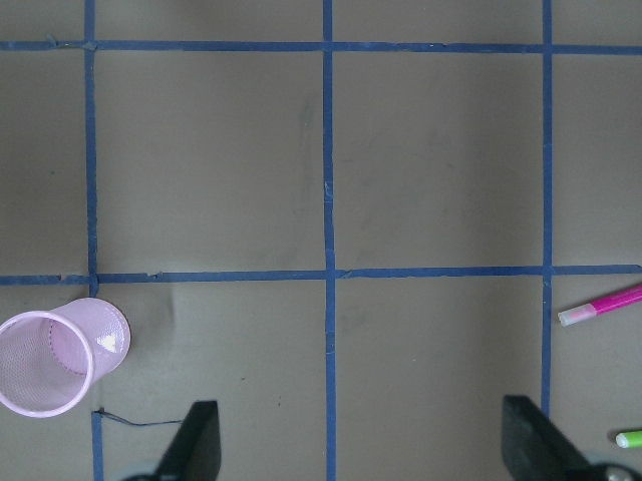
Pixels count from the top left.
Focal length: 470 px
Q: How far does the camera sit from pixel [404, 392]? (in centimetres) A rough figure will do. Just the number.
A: 51
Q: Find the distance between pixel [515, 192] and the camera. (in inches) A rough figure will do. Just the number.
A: 20
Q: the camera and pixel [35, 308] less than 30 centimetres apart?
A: no
